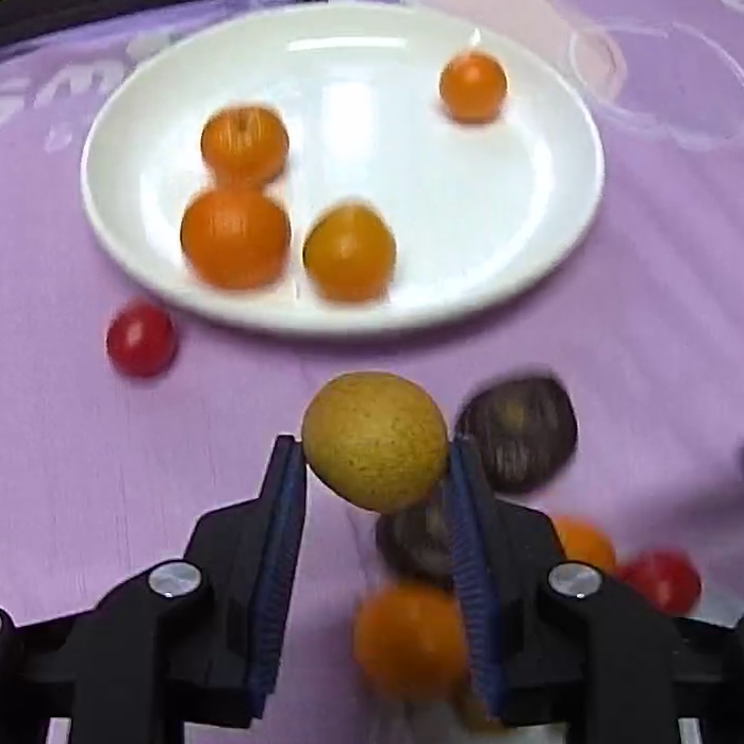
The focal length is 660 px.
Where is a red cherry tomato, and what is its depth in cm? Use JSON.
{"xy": [142, 342], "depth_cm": 24.4}
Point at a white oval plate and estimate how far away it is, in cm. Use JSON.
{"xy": [484, 208], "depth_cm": 31.3}
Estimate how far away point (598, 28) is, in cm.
42.6
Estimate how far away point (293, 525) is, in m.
0.098
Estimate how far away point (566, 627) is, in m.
0.072
